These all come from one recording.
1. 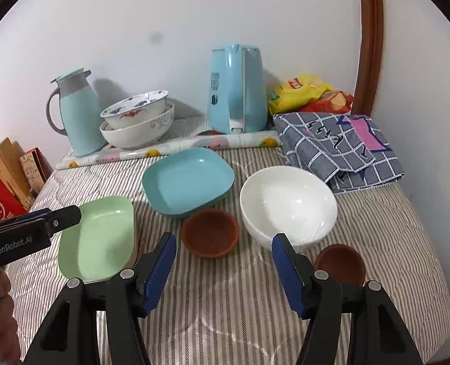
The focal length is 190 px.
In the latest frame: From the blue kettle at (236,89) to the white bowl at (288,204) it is 21.1 cm.
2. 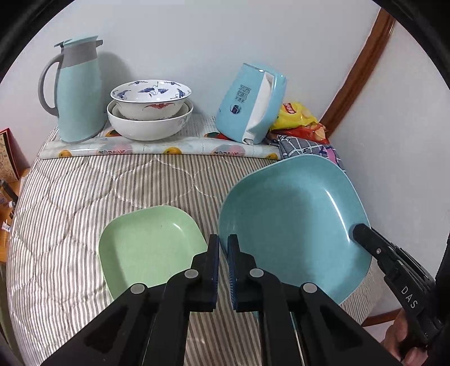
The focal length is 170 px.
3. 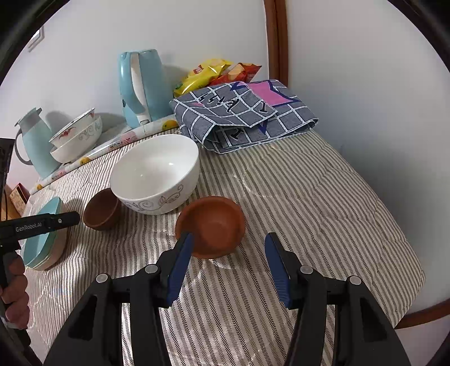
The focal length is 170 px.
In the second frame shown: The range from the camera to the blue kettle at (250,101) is 34.6 cm.
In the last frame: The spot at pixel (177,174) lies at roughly 23.4 cm from the camera.
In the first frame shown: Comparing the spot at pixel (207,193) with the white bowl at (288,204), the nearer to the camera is the white bowl at (288,204).
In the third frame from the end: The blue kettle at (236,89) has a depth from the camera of 30.9 cm.
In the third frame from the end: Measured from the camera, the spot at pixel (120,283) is 6.3 cm away.
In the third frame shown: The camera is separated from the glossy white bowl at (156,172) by 24.0 cm.
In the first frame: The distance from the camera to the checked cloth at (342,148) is 33.0 cm.
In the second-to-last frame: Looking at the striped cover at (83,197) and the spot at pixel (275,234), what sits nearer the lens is the spot at pixel (275,234).
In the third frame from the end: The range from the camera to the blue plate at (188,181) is 33.4 cm.
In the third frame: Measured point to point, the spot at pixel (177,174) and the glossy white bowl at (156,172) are 3.7 cm apart.
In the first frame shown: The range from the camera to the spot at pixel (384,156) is 30.6 cm.
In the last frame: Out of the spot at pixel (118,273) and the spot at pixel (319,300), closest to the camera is the spot at pixel (319,300).
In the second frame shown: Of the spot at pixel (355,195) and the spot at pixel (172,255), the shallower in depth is the spot at pixel (355,195).
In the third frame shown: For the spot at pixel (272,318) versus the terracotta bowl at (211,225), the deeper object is the terracotta bowl at (211,225).
